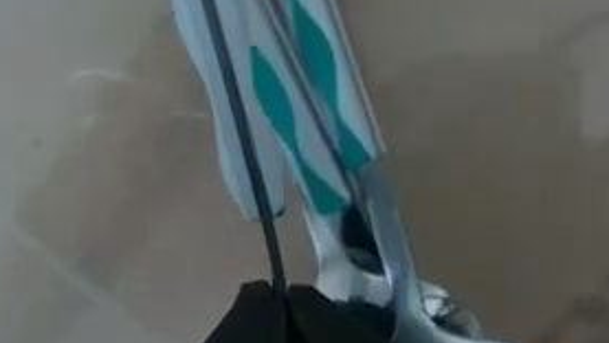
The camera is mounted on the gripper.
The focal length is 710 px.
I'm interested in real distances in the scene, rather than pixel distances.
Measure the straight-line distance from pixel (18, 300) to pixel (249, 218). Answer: 5.9 cm.
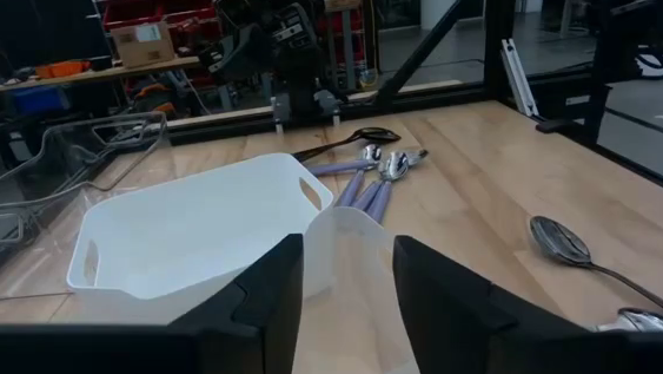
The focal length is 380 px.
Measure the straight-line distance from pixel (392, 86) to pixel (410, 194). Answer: 32.7 cm.
